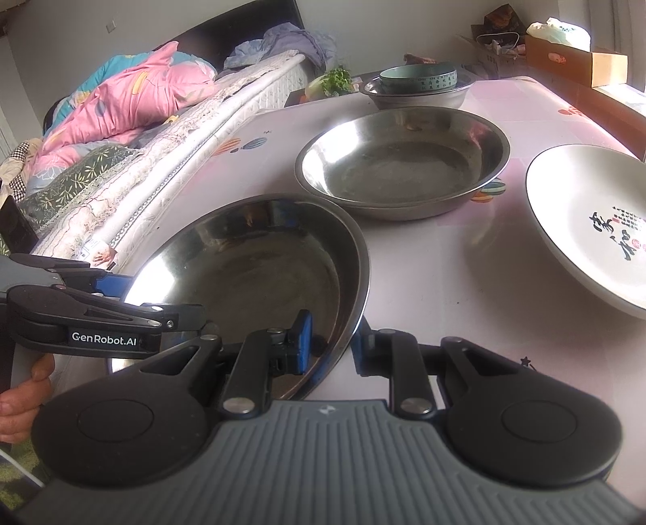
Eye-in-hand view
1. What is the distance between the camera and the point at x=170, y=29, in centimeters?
From where the picture was taken, the point at x=170, y=29 is about 152.8 centimeters away.
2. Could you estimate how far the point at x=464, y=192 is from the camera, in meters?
The camera is separated from the point at x=464, y=192 by 0.187 meters.
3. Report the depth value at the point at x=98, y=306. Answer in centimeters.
Seen from the camera, the point at x=98, y=306 lies at a depth of 12.7 centimeters.
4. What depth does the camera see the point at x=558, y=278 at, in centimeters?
Measured from the camera, the point at x=558, y=278 is 15.2 centimeters away.
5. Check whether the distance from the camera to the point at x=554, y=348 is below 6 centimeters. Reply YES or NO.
NO
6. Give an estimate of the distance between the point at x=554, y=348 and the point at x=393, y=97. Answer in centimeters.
A straight line from the point at x=554, y=348 to the point at x=393, y=97 would be 32.0 centimeters long.
